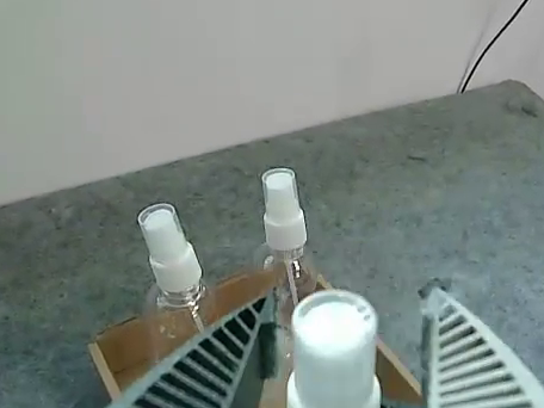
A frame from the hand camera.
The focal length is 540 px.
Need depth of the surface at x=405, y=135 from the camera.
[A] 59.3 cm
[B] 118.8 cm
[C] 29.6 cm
A
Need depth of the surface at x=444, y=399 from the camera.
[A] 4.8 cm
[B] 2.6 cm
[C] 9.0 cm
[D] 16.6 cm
C
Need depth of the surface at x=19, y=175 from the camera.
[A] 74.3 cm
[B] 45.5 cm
B
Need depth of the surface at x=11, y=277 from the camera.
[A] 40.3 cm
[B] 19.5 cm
A
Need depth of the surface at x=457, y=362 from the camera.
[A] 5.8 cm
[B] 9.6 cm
B
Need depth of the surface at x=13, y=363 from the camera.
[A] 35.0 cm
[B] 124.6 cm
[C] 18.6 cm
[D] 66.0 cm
A
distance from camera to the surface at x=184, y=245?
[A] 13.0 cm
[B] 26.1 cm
B
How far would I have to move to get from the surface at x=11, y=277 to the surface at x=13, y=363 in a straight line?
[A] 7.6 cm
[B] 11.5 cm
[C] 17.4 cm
A
